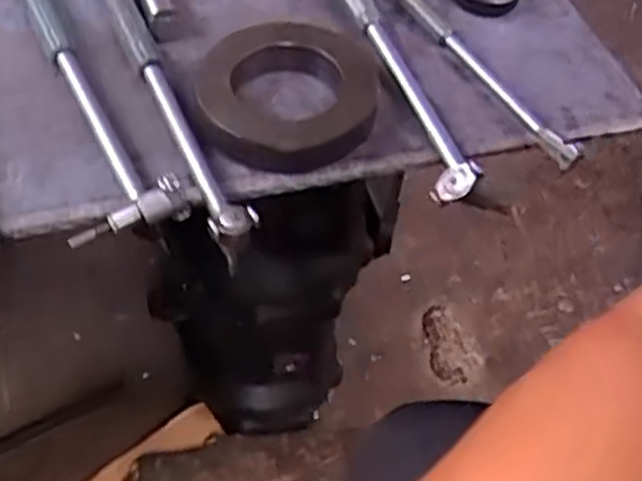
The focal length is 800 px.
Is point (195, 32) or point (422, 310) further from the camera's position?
point (422, 310)

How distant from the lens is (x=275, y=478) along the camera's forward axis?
854 millimetres

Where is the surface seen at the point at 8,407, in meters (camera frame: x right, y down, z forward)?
(-0.387, 0.206, 0.982)

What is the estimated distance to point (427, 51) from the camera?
0.561 metres

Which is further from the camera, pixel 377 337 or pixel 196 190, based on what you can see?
pixel 377 337

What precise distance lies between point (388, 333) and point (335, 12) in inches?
18.69

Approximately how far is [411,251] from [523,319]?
158mm

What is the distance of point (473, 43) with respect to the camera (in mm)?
586

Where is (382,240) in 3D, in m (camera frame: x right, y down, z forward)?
(0.077, 0.000, 1.008)

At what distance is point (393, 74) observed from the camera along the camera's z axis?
0.548 metres

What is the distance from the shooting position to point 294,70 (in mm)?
544

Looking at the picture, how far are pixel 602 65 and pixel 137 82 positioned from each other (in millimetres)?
332

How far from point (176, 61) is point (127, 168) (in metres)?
0.126

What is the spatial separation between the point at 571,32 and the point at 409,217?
43.0 cm

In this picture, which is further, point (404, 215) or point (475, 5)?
point (404, 215)

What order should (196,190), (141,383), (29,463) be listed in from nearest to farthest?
(196,190) < (29,463) < (141,383)

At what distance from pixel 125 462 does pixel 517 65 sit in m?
0.575

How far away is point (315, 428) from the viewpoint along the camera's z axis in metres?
0.888

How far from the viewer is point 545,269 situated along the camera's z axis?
1.045 meters

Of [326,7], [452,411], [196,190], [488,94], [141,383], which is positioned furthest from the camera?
[141,383]

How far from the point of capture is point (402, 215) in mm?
1001

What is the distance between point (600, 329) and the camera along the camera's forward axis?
34.4 centimetres

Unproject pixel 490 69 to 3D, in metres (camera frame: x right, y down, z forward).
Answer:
(0.123, -0.124, 0.575)
